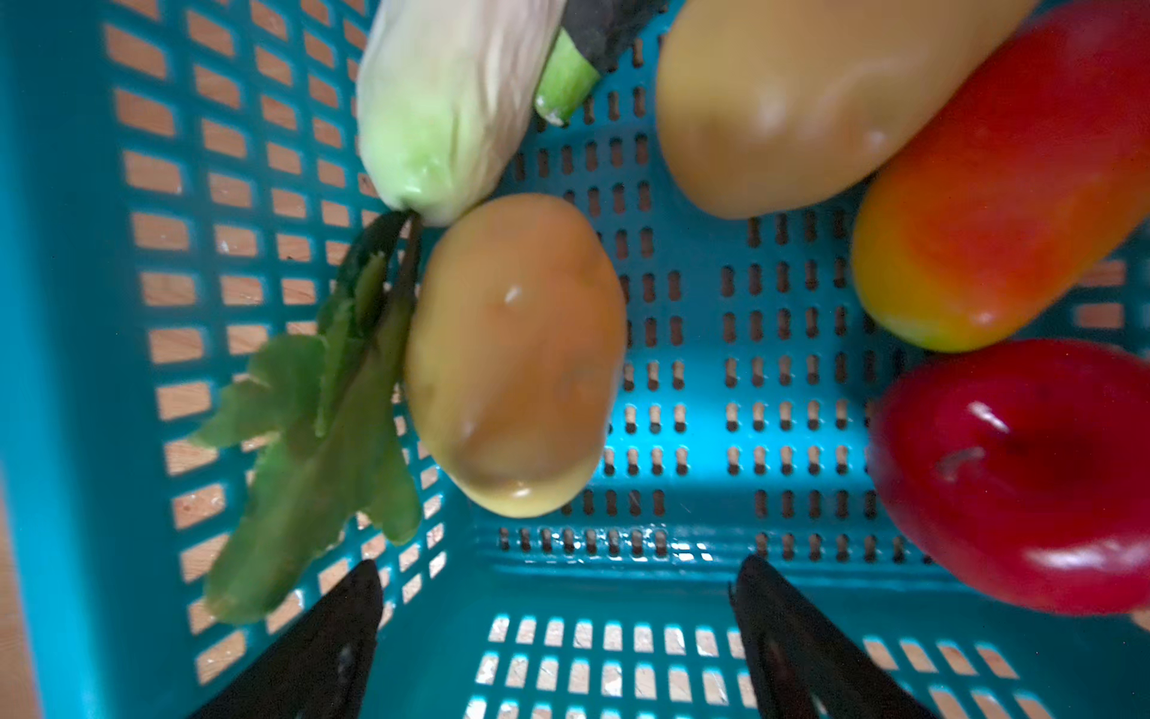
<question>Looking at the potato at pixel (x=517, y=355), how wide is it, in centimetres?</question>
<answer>About 6.1 cm</answer>
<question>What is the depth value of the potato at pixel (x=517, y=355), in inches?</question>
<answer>About 4.1 in</answer>
